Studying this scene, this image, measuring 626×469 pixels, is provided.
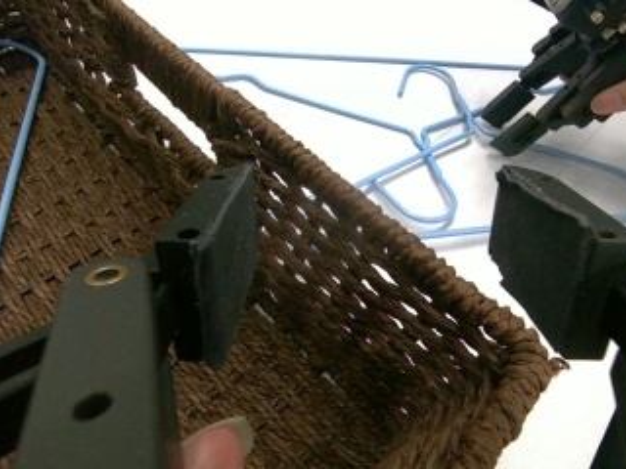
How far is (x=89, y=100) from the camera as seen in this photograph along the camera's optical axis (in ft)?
0.968

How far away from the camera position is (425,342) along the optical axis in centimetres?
14.6

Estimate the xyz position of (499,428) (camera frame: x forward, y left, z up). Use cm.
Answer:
(10.0, -4.6, -4.8)

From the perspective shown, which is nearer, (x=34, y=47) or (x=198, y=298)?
(x=198, y=298)

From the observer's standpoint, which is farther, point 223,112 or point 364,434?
point 364,434

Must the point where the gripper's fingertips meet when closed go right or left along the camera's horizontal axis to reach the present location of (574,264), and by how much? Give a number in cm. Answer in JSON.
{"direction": "right", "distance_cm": 3.6}

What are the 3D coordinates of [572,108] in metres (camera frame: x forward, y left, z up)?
(0.278, -0.179, 0.087)

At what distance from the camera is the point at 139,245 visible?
0.818ft

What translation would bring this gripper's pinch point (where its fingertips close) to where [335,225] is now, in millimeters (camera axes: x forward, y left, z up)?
(48, 5, -1)

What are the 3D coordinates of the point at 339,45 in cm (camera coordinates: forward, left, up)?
(40.5, -2.6, 18.1)

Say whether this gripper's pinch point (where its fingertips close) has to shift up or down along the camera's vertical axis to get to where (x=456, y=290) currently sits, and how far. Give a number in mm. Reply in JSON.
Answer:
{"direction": "down", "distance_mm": 21}

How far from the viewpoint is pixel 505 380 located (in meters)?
0.109

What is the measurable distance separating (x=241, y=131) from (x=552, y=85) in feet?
1.250

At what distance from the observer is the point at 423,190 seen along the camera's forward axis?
309 mm

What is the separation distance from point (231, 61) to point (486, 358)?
1.084 feet

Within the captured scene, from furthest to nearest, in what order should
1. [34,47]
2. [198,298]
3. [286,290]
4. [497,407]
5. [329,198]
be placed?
[34,47]
[286,290]
[329,198]
[497,407]
[198,298]

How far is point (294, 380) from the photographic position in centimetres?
21.6

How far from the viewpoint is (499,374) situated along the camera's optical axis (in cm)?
11.6

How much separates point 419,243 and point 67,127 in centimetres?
26.5

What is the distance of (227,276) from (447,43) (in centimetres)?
43.4

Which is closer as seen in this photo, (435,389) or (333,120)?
(435,389)

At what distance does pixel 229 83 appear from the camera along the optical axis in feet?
1.152

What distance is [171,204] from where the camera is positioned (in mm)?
268

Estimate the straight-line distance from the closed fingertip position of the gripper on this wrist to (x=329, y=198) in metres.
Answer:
0.044

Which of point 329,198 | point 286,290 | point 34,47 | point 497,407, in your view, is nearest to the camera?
point 497,407

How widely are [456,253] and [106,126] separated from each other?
0.247 metres

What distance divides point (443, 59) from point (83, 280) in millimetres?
424
